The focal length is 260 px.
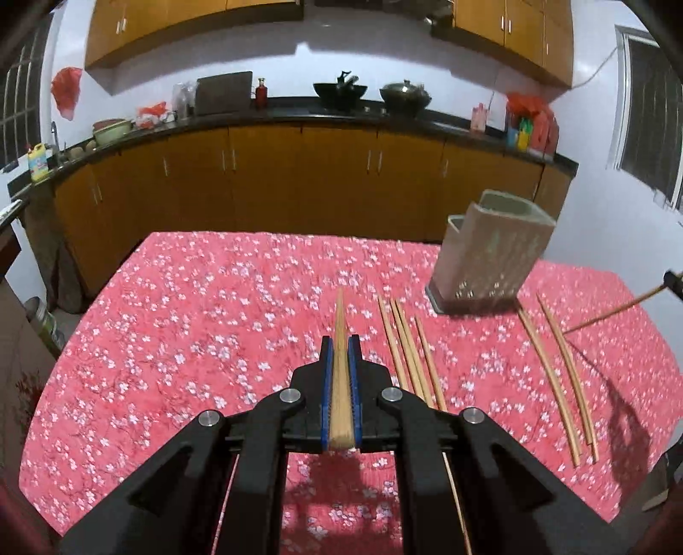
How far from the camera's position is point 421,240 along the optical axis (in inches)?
62.88

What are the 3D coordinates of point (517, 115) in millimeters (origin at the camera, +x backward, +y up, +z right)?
(-1412, 1257, 1370)

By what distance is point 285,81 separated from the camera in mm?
1383

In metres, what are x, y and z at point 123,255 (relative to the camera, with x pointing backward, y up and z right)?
(-1.229, 0.139, -1.363)

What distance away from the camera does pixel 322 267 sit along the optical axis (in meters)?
0.36

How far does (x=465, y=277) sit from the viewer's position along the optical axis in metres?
0.27

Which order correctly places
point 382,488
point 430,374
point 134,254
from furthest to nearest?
point 134,254 → point 430,374 → point 382,488

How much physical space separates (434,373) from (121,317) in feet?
1.21

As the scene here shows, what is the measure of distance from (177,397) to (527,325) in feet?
1.38

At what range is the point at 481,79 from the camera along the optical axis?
1.36 m

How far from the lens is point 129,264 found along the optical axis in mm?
325

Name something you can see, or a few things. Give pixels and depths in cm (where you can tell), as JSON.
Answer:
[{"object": "perforated utensil holder", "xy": [491, 256], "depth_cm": 25.5}, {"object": "red flowered tablecloth", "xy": [214, 333], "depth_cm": 25.3}, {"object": "single chopstick", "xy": [340, 325]}]

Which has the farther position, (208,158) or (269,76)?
(269,76)

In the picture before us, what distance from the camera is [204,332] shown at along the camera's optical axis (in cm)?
25.1

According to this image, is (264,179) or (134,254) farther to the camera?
(264,179)

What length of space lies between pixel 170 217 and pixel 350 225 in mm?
1108

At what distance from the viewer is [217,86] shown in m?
1.29

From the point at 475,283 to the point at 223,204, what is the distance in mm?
1405
